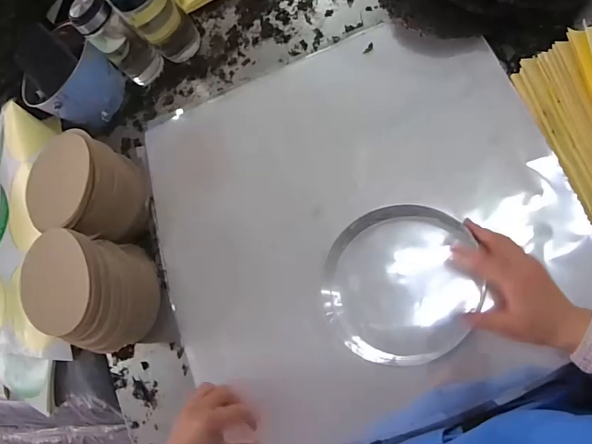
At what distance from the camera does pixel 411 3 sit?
20.72 inches

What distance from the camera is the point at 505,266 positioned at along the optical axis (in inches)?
15.59

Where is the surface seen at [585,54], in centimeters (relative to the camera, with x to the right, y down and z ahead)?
(33.3, -17.7, 39.4)

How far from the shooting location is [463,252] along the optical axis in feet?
1.354

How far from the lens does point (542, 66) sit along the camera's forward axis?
0.440m

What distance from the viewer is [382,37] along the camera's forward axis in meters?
0.559

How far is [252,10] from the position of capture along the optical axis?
0.662 meters

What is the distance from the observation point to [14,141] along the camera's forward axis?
2.246ft

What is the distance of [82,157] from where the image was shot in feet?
1.785

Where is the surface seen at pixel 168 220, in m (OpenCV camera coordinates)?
(-0.179, 0.004, 0.602)

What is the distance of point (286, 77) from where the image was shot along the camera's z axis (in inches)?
23.47
